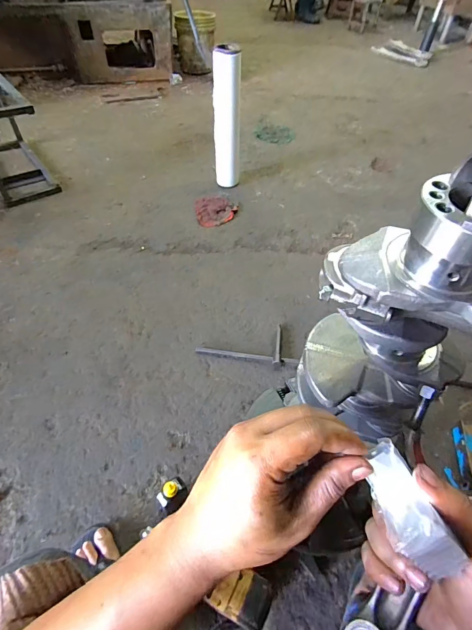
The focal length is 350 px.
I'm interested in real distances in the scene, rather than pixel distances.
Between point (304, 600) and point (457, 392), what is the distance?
638mm

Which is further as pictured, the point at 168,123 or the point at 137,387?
the point at 168,123

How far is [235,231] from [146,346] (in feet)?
2.019

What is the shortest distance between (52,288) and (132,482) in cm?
68.0

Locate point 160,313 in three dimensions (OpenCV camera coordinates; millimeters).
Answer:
(-243, -6, 1117)

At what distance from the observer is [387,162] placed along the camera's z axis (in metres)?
1.854

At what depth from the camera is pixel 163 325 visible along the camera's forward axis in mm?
1088

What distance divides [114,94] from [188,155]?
3.243ft

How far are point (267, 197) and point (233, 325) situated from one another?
72.7cm

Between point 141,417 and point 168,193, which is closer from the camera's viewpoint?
point 141,417

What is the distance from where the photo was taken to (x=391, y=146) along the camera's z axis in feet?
6.192

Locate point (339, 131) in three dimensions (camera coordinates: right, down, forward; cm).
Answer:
(60.2, -106.9, 203.0)

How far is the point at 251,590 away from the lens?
49.1cm

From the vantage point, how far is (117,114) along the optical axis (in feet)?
6.716

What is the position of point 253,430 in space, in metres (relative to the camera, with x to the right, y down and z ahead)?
(0.012, 0.077, 0.231)

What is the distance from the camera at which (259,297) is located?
116.9 cm

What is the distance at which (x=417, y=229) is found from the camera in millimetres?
261

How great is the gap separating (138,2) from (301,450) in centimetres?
284.8

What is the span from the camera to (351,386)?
0.390 meters

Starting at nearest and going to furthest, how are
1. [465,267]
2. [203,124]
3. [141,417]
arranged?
[465,267]
[141,417]
[203,124]

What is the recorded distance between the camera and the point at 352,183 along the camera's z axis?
1635 millimetres

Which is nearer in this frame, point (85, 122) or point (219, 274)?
point (219, 274)

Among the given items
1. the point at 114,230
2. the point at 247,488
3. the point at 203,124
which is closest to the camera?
the point at 247,488
